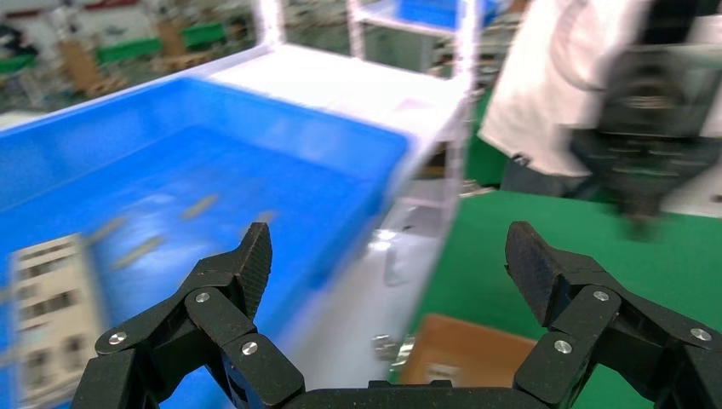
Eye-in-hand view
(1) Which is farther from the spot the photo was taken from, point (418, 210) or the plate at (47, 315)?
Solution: point (418, 210)
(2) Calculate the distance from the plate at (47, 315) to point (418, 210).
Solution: 77.6 in
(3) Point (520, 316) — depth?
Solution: 24.5 in
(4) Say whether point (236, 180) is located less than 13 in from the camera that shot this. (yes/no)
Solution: no
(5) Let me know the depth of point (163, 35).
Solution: 131.9 in
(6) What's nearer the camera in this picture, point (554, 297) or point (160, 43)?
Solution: point (554, 297)
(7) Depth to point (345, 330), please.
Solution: 30.3 in
